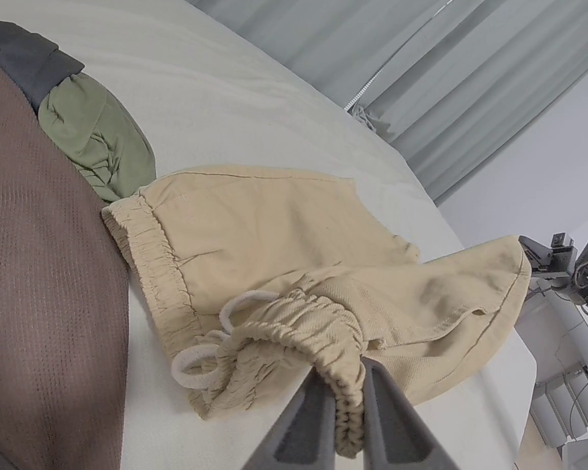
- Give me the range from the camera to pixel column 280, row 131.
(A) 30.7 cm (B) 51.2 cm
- B
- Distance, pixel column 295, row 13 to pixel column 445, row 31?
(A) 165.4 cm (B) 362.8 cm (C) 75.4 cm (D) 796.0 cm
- C
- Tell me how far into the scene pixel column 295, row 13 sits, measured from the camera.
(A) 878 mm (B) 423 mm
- A
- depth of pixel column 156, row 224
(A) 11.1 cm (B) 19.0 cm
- B
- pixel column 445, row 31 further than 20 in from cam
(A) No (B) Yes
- B
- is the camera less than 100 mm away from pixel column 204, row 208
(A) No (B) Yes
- A
